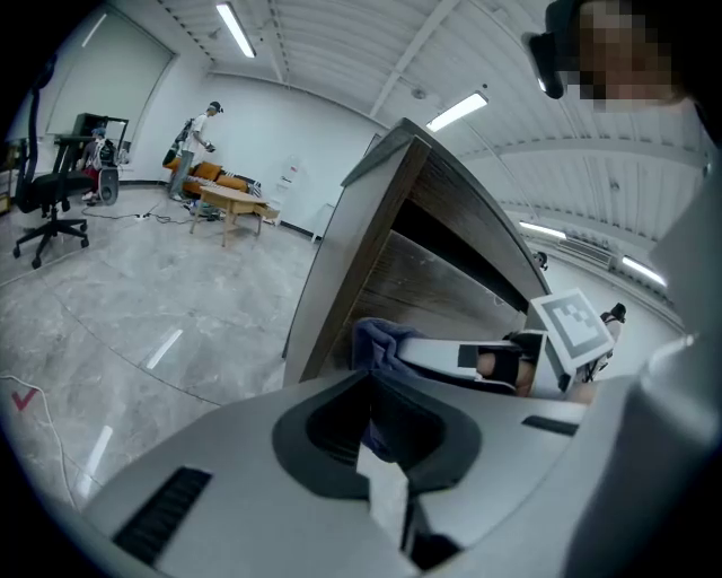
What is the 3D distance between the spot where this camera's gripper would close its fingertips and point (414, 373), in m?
0.052

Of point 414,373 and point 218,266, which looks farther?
point 218,266

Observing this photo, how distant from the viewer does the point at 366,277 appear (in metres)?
0.159

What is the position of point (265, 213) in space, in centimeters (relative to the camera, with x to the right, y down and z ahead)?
(-109.5, -83.5, 166.1)

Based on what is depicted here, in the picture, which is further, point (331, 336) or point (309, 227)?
point (309, 227)

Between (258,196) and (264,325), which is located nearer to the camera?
(264,325)

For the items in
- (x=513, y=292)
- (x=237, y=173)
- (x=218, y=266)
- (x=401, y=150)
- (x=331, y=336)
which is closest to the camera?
(x=401, y=150)

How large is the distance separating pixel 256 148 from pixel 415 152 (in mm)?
3849

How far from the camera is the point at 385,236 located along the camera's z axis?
14.4 cm

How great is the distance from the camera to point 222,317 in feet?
2.324

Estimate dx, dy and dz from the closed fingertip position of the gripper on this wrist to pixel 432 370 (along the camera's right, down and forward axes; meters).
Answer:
(0.049, 0.015, 0.018)

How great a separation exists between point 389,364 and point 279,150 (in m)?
3.823

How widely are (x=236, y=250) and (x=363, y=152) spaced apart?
10.119ft

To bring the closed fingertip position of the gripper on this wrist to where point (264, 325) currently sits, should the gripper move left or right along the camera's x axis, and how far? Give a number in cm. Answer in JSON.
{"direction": "left", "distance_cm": 53.4}

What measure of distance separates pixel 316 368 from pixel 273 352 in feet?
2.127

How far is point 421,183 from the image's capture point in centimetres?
13.1

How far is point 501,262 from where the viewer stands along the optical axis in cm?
20.0

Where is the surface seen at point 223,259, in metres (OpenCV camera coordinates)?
(-1.148, -0.243, 1.159)

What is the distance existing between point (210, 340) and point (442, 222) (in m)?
0.892

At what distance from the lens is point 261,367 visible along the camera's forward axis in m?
0.606

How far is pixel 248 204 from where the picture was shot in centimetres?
142.0

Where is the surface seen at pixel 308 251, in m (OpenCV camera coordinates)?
(-0.791, -0.537, 2.345)

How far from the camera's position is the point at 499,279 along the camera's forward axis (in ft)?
0.732

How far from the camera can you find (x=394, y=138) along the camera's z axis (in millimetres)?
138

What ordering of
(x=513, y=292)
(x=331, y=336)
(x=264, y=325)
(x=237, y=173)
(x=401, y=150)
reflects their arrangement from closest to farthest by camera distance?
(x=401, y=150), (x=331, y=336), (x=513, y=292), (x=264, y=325), (x=237, y=173)

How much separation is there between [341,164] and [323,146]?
497mm

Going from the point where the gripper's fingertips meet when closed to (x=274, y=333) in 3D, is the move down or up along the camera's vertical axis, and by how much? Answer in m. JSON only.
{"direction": "down", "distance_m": 0.180}
